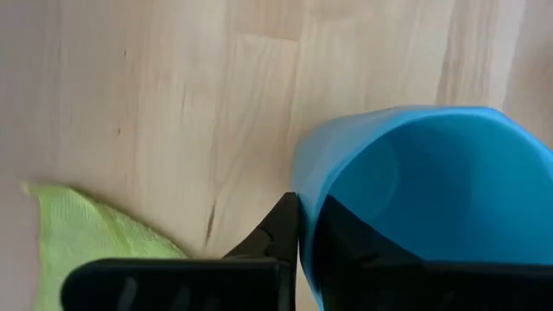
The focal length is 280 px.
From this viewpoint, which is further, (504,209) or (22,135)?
(22,135)

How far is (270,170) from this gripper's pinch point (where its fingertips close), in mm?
69

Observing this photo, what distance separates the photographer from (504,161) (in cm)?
10.4

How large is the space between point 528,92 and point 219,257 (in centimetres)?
22.8

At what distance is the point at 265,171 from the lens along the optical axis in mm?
176

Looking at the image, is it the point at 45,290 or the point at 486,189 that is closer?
the point at 486,189

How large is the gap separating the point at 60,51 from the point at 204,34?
85 mm

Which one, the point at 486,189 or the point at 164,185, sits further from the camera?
the point at 164,185

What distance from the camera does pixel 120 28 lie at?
0.162 m

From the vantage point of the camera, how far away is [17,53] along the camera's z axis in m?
0.161

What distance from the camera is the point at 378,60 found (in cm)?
17.2

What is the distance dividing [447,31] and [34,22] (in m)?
0.246

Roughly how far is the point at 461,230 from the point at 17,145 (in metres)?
0.245

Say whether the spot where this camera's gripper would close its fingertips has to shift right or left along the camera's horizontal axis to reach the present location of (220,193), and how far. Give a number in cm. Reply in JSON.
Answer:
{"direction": "left", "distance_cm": 4.7}

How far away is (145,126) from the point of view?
0.555 feet

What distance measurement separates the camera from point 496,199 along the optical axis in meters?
0.111

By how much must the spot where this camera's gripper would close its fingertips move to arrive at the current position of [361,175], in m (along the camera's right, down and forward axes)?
(0.039, -0.009, 0.056)

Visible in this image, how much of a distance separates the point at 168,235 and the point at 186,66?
0.348 ft

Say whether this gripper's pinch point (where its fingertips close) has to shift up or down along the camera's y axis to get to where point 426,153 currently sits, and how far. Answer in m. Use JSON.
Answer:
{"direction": "up", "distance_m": 0.022}

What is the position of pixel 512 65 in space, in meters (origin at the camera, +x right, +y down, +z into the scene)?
(0.150, -0.060, 0.178)

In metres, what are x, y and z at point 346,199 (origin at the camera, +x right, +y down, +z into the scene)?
(0.040, 0.024, 0.167)

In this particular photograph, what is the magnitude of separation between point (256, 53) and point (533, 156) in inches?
5.48

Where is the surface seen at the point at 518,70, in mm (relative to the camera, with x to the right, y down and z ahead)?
(154, -57, 178)

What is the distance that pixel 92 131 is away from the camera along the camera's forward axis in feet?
0.551

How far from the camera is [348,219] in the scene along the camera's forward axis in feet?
0.265
